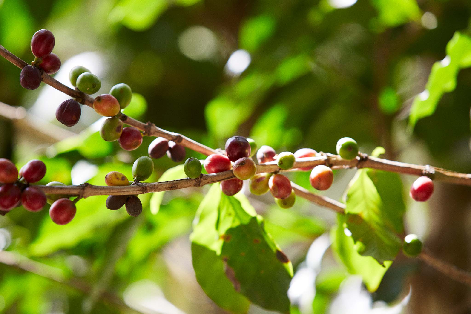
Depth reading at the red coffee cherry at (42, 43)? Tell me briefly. 27.6 cm or so.
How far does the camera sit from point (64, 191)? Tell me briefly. About 25.6 cm.
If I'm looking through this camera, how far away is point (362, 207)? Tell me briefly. 34.2 cm or so.
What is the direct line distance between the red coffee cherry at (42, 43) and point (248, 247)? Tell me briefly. roughly 16.5 cm
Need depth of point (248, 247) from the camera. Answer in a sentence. It's roughly 34.6 cm from the lens.
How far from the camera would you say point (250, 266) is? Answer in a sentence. I'd estimate 34.6 cm.
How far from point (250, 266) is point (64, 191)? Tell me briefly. Just about 13.4 cm.
